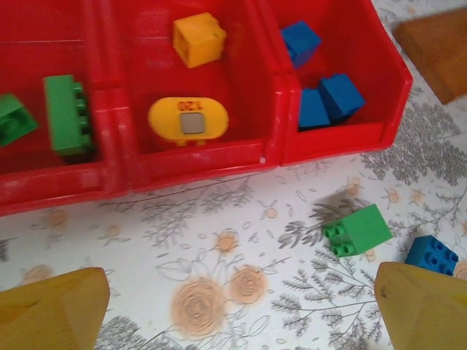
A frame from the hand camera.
For a vector drawn from the sorted green brick at (67,106) to the yellow lego at (198,34) in image coordinates, does its horizontal component point left or right?
right

In the camera's view, which direction should the gripper travel to get farther from the green lego at (362,230), left or right?
left

To grab the green lego at (362,230) from the side while staying clear of the sorted green brick at (67,106), approach from its left or right side, camera's view?
right

